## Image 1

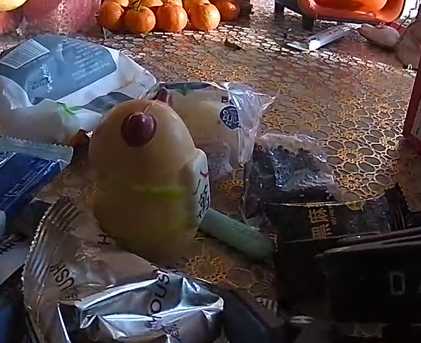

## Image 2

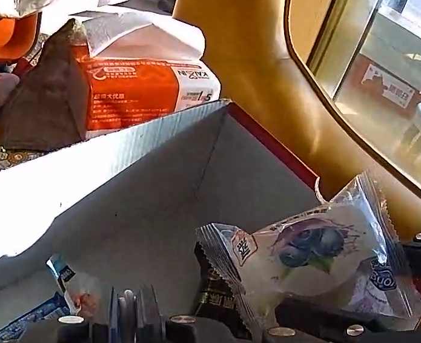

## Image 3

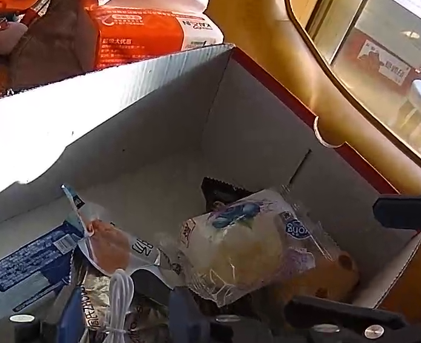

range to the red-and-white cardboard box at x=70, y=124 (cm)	29.1
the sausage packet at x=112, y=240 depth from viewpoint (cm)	28.6
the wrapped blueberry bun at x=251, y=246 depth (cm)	27.6
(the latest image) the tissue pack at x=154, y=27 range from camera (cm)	41.6
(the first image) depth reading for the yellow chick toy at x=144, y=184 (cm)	17.1
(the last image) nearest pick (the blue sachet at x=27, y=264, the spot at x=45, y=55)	blue sachet at x=27, y=264
